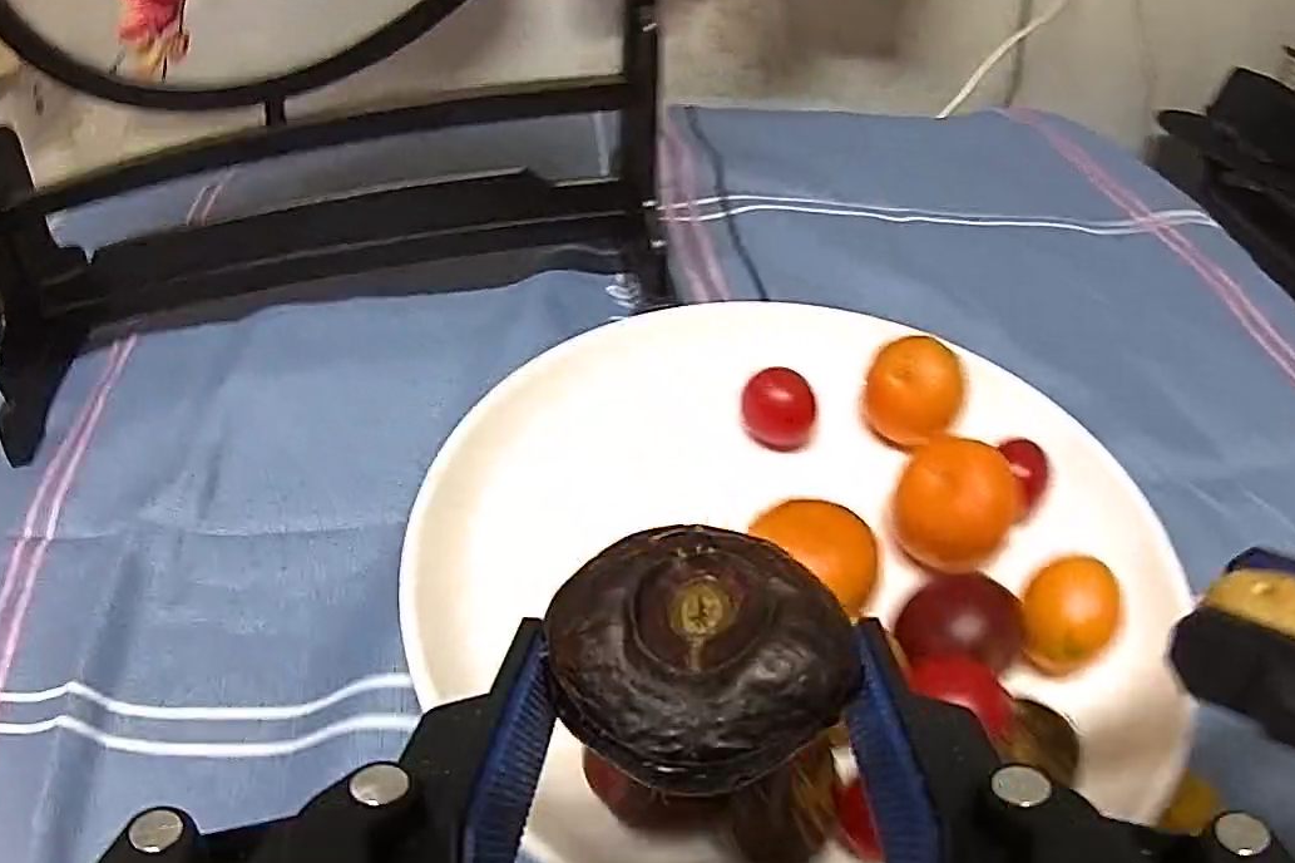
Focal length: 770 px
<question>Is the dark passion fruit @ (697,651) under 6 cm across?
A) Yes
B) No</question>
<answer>A</answer>
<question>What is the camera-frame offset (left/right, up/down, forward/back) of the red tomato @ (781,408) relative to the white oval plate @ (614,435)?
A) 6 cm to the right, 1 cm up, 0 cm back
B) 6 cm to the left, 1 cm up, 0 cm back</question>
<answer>A</answer>
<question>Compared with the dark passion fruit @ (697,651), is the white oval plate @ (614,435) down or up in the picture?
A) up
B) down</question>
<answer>A</answer>
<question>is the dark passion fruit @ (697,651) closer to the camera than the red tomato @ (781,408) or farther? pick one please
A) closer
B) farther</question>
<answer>A</answer>
